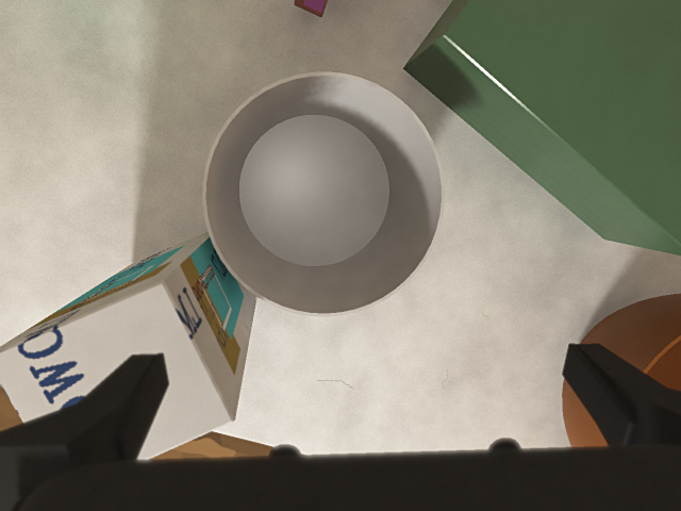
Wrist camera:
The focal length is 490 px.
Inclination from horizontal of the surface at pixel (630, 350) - 88 deg
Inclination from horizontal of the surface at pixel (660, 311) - 84 deg
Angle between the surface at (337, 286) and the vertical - 7 deg
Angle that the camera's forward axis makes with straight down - 12 deg
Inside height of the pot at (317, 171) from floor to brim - 7.6 cm
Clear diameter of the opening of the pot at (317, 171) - 11.1 cm
